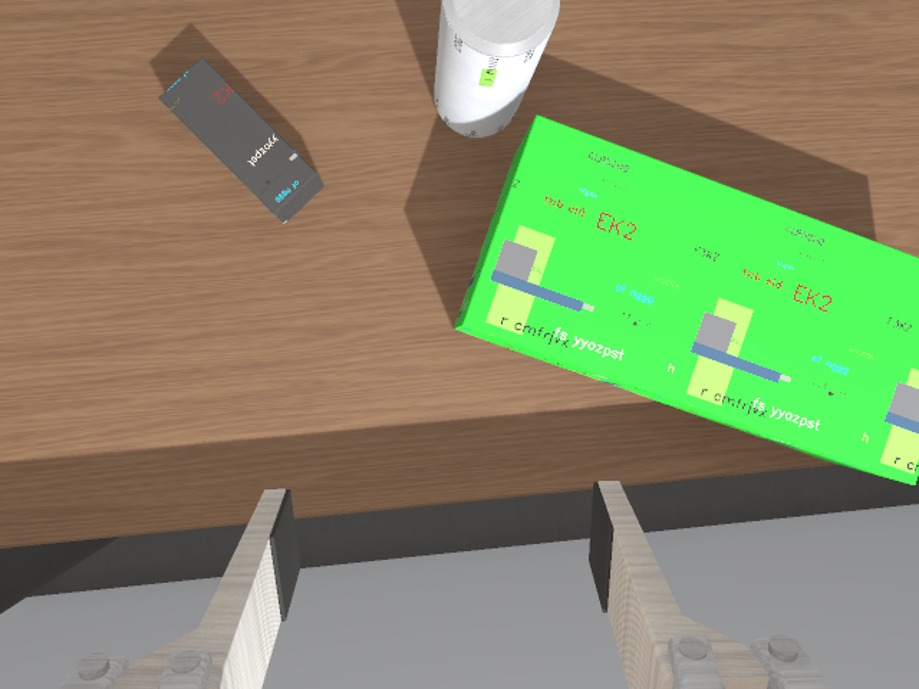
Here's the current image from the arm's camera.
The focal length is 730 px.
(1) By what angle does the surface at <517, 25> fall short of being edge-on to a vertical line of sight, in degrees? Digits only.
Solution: 90
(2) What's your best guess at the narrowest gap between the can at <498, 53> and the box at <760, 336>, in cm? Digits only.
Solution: 1.7
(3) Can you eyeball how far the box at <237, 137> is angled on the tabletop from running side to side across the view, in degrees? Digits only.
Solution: 45
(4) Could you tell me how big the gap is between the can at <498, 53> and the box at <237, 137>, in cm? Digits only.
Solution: 8.3
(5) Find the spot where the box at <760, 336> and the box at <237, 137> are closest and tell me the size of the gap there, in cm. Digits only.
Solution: 10.4
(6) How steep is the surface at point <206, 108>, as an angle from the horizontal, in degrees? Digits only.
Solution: 0
